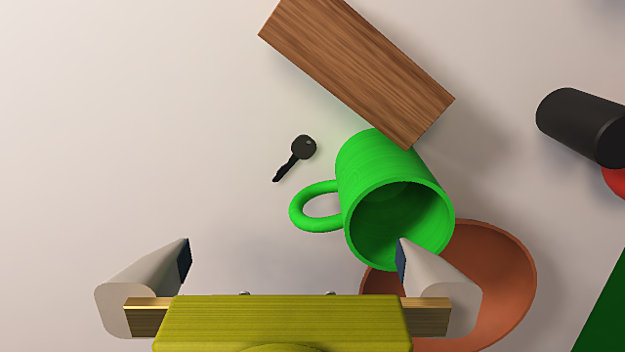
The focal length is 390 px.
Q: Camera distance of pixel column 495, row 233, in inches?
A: 12.5 in.
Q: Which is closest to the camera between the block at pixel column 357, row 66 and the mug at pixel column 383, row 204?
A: The block is closer.
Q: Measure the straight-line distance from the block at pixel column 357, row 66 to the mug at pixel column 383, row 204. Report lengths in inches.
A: It's about 5.2 in.
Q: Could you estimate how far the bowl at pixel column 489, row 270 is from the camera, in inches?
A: Somewhere near 13.9 in.
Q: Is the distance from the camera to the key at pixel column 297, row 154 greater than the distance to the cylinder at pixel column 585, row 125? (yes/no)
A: Yes
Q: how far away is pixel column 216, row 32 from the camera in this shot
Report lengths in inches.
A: Approximately 10.8 in.
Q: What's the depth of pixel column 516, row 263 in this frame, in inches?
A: Roughly 13.1 in from the viewpoint.
